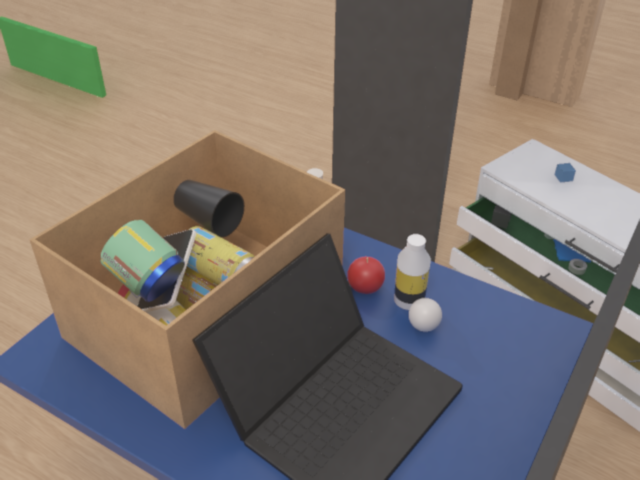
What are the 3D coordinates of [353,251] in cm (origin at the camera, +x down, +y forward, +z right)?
(2.2, 141.7, 6.5)

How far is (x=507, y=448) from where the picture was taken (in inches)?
42.49

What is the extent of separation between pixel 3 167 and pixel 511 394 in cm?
257.9

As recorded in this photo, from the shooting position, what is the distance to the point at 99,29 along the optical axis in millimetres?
4114

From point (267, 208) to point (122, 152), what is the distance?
1.985 metres

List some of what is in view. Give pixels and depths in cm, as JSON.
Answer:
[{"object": "ball", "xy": [425, 314], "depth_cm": 122.0}, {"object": "laptop", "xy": [320, 377], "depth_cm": 116.2}]

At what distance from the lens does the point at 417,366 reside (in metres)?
1.182

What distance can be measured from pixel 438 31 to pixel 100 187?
159.6 cm

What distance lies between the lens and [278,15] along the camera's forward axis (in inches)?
168.43

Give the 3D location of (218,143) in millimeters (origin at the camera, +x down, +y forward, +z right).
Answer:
(-179, 1345, -188)

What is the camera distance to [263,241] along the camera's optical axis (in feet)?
4.655

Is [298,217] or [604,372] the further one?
[604,372]

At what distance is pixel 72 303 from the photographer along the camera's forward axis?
1124 mm

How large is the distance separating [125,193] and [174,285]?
0.684ft

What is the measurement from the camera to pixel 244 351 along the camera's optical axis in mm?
1065

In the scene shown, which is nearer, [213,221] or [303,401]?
[303,401]

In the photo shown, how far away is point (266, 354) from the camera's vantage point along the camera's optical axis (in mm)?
1095

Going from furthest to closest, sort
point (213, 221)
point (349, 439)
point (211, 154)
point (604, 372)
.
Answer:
point (604, 372) > point (211, 154) > point (213, 221) > point (349, 439)
